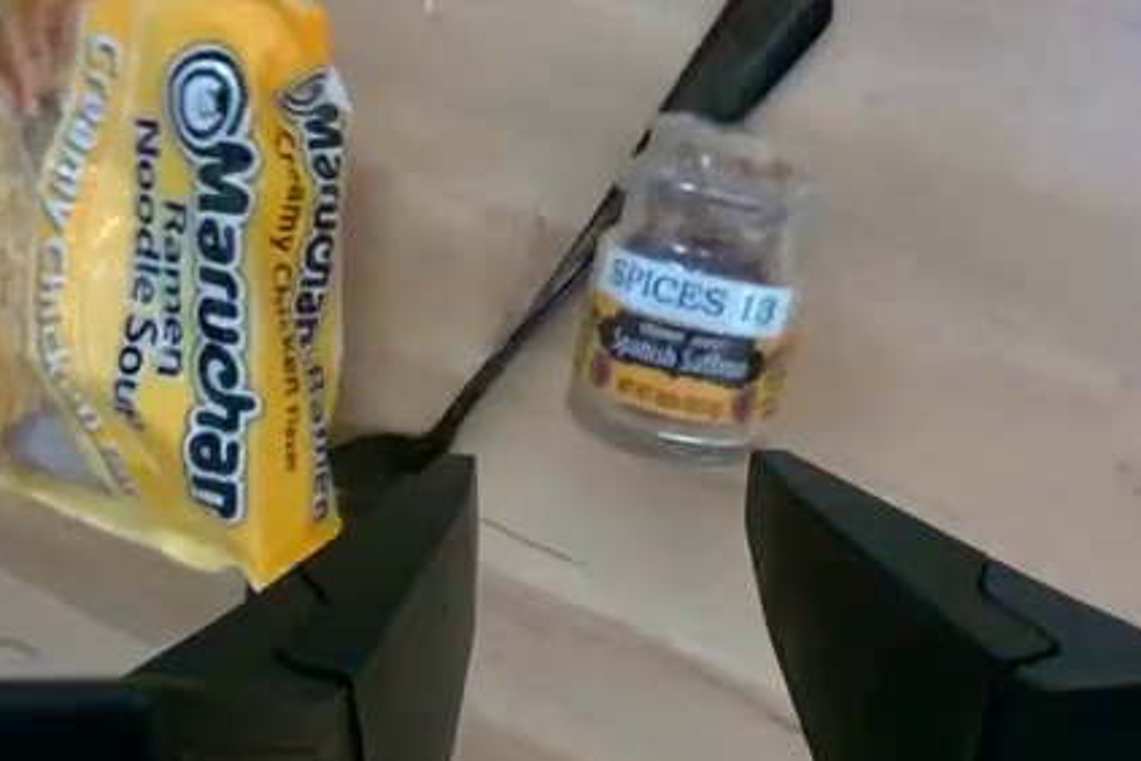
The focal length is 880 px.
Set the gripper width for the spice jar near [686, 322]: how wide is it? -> ~3.7 centimeters
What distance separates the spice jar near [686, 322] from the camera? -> ~15.2 centimeters
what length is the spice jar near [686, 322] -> ~6.2 centimeters
